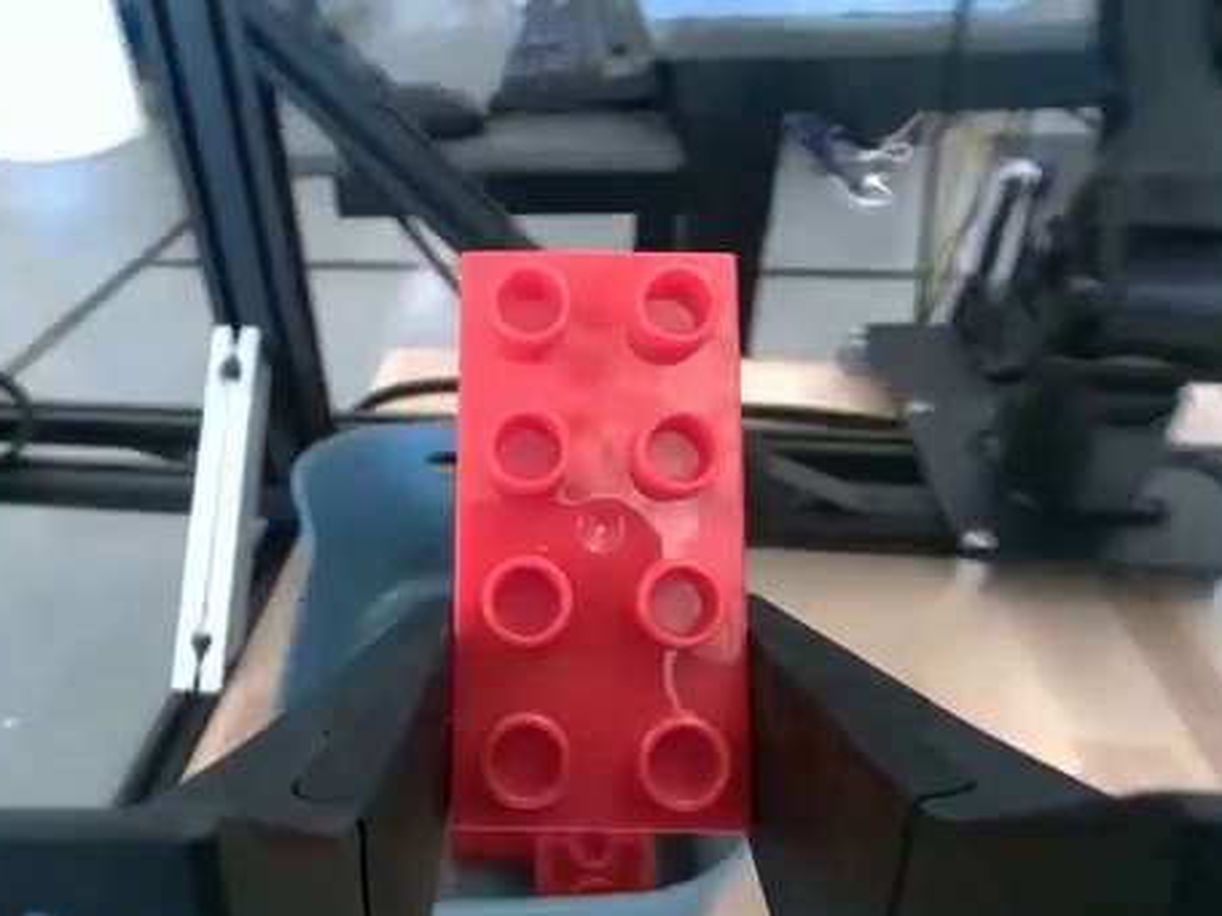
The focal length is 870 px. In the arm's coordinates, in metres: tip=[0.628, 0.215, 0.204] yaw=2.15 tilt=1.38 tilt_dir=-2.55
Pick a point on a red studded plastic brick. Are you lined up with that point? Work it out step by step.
Red studded plastic brick: pixel (602, 560)
Spot straight below the gripper: (580, 635)
Offset right in the picture ~ 0.003 m
Offset up in the picture ~ -0.004 m
Picture right, in the arm's axes = (cos(yaw), sin(yaw)) = (cos(2.15), sin(2.15)) = (-0.547, 0.837)
Picture up, in the arm's axes = (-sin(yaw), cos(yaw)) = (-0.837, -0.547)
Move = offset right * picture right + offset up * picture up = 0.003 * (-0.547, 0.837) + (-0.004) * (-0.837, -0.547) = (0.002, 0.005) m
Target = tip + move = (0.628, 0.215) + (0.002, 0.005) = (0.630, 0.220) m
Distance to move = sqrt(0.002**2 + 0.005**2) = 0.005 m
Lined up (within 0.02 m)? 0.005 < 0.02, so yes
